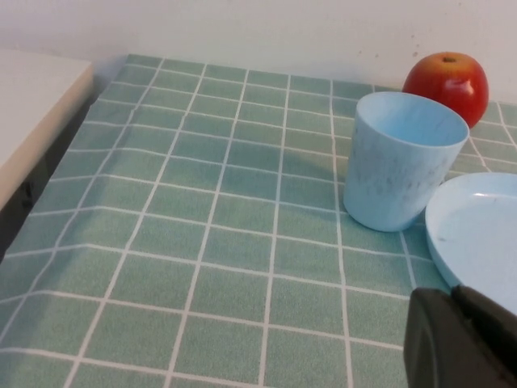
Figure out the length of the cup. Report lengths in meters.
0.107 m
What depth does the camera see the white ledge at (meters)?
0.458 m
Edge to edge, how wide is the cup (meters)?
0.070 m
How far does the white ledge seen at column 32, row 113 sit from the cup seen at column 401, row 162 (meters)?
0.335 m
